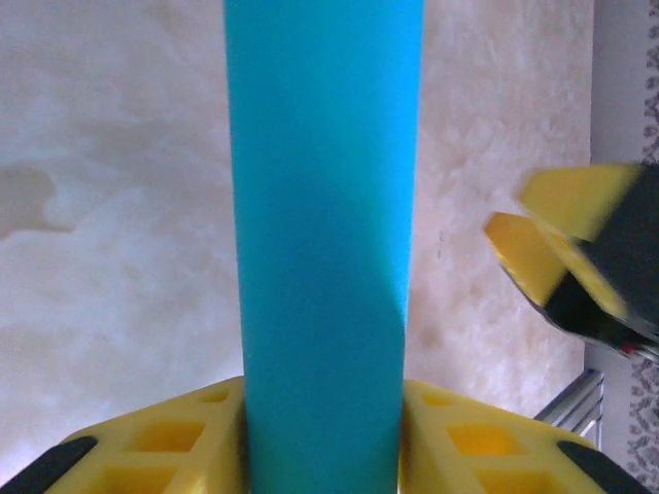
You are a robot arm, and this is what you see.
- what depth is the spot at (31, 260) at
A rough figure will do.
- 0.15m
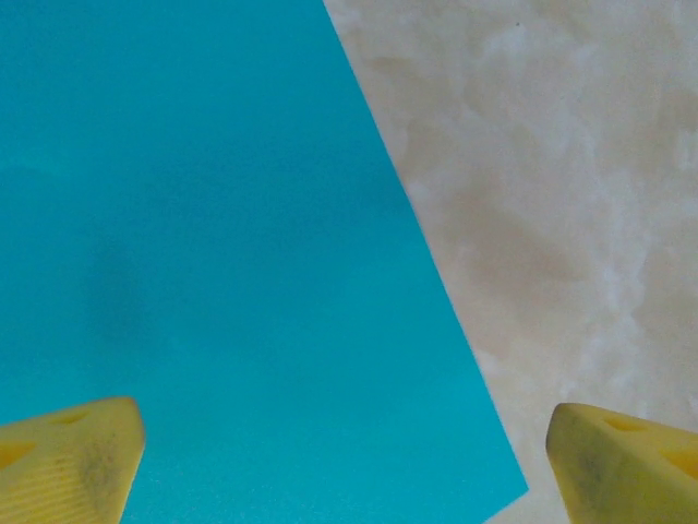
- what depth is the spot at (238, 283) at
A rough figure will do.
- 0.12m
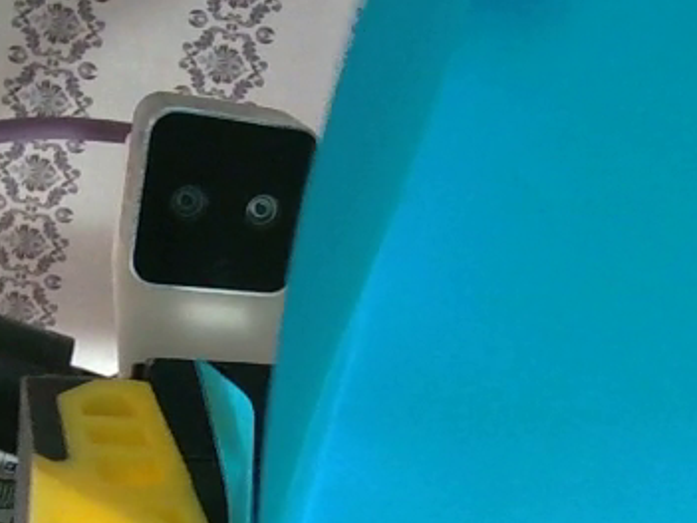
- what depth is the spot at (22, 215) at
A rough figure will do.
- 0.63m
